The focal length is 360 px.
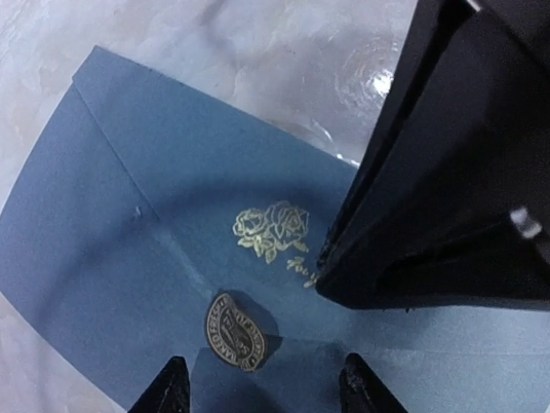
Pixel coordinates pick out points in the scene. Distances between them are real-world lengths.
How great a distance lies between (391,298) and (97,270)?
95 millimetres

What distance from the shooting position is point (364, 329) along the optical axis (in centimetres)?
10.2

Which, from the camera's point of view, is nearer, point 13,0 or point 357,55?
point 357,55

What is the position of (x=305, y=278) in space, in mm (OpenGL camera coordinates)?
(9, -22, -107)

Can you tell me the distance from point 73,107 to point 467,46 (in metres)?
0.141

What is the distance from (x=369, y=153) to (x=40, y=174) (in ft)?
0.413

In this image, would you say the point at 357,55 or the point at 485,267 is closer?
the point at 485,267

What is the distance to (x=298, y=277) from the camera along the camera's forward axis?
107mm

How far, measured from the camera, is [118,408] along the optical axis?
10.7 centimetres

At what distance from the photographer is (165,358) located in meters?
0.108

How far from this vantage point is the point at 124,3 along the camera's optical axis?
0.136 m

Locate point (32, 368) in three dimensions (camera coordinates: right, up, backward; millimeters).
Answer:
(-96, -66, -113)

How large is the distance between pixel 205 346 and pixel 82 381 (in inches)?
2.09

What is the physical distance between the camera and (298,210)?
11.0cm

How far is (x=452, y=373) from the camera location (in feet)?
0.315

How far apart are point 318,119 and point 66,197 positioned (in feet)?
0.318

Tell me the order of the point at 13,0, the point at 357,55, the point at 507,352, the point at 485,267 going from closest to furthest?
the point at 485,267 < the point at 507,352 < the point at 357,55 < the point at 13,0

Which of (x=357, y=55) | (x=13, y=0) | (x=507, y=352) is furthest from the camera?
(x=13, y=0)

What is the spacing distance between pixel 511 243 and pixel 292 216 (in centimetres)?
6.3

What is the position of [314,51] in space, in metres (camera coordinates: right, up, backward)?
(0.014, 0.054, -0.120)

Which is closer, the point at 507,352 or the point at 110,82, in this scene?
the point at 507,352

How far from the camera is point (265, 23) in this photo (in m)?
0.124

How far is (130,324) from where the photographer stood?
4.36 inches
